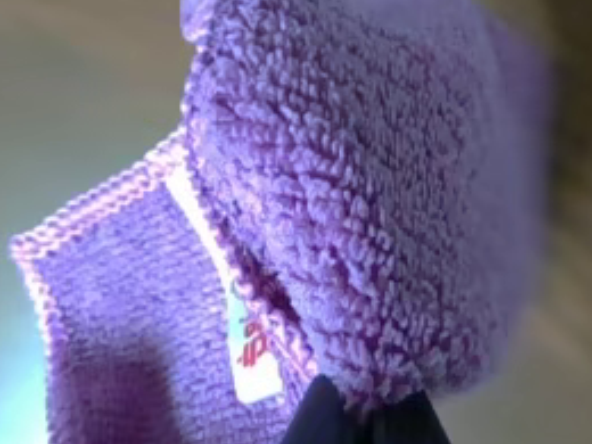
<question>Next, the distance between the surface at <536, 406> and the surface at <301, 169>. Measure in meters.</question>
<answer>0.219 meters</answer>
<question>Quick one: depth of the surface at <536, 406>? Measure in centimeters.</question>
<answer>27.8 centimeters</answer>
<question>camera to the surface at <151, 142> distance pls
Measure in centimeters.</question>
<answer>30.8 centimeters</answer>
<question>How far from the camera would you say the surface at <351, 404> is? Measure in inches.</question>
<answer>3.3 inches</answer>
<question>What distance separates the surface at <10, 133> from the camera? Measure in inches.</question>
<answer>12.6 inches</answer>
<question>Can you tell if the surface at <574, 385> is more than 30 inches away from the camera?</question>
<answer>nope</answer>
